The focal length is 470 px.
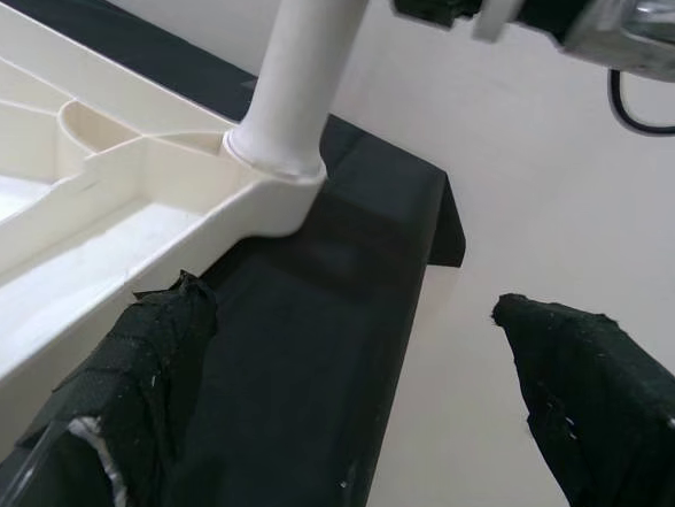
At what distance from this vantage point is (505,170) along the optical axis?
47.8cm

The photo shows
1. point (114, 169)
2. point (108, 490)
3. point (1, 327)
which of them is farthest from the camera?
point (114, 169)

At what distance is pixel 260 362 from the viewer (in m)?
0.21

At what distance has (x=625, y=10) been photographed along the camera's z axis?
172 mm

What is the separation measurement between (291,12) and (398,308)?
0.17m

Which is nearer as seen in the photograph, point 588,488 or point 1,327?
point 588,488

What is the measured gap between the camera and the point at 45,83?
255 millimetres

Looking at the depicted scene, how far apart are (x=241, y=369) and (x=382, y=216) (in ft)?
0.66

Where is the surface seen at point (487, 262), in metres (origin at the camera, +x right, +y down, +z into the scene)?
(0.167, 0.010, 0.526)

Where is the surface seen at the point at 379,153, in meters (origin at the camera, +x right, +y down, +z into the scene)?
(0.042, -0.100, 0.469)

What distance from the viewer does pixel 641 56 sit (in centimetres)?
18.8

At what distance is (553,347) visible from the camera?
0.277 feet

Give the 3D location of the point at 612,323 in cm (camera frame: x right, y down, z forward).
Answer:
(4.7, 1.2, 8.1)

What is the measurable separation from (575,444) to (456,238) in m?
0.45

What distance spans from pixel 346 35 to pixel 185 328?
191mm

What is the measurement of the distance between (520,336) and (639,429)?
0.03m

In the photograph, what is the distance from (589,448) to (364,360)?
16.8cm

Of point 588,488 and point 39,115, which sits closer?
point 588,488

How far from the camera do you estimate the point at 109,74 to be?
274 millimetres

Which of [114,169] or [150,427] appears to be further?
[114,169]

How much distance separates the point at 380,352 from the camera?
0.810ft

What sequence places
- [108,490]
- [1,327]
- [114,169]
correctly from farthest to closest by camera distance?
[114,169] > [1,327] > [108,490]

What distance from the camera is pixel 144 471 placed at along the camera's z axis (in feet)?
0.22
